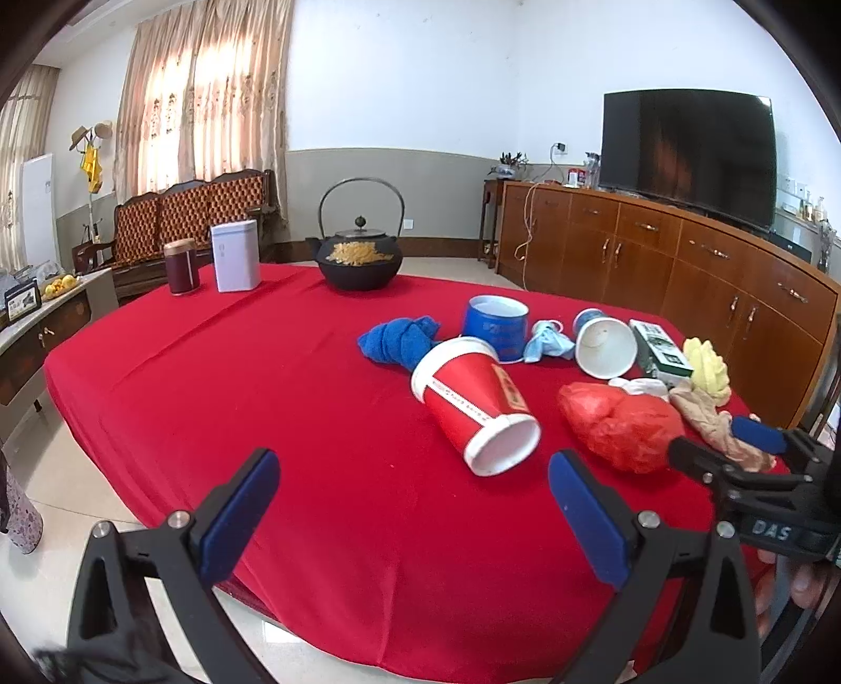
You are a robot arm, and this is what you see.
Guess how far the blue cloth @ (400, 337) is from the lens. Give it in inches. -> 11.8in
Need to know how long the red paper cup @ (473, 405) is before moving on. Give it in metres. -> 0.104m
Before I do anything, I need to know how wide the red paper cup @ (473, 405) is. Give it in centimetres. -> 5.7cm
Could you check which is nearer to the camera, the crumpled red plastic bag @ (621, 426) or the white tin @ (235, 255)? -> The crumpled red plastic bag
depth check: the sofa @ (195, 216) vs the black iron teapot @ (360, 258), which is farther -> The sofa
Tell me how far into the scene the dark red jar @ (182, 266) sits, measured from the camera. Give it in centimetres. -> 49.3cm
